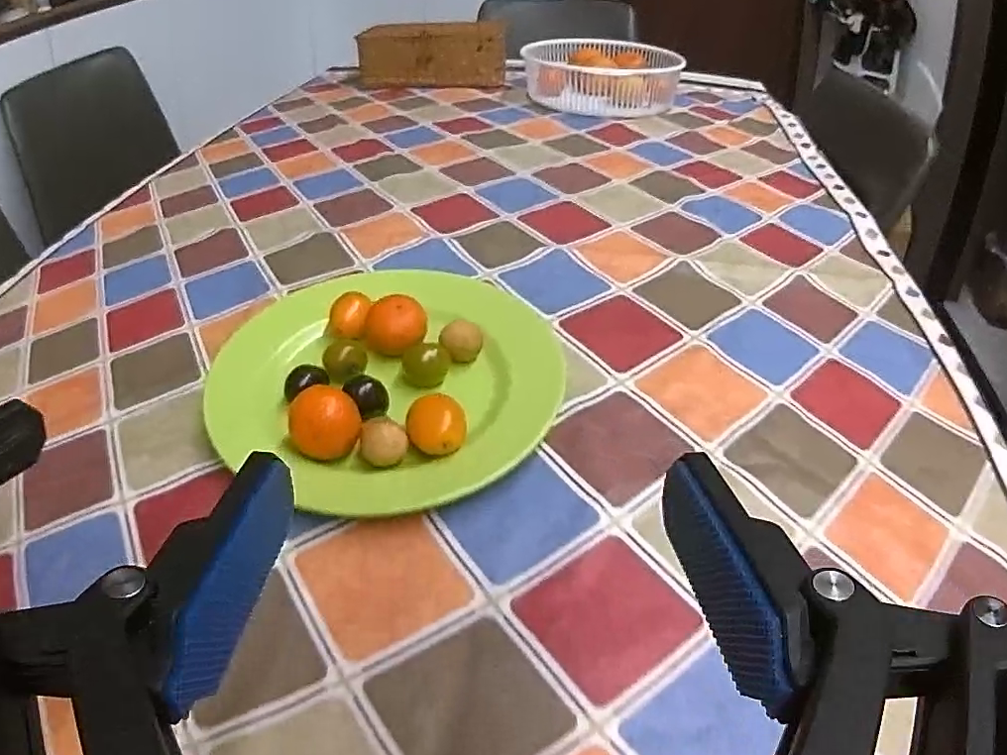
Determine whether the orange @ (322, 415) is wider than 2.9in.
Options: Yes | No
No

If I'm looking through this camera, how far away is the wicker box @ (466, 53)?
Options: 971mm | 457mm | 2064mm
971mm

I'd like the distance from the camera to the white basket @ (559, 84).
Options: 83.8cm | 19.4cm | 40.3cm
83.8cm

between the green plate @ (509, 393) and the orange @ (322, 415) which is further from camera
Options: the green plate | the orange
the green plate

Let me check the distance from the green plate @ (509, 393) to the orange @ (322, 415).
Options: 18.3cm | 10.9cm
10.9cm

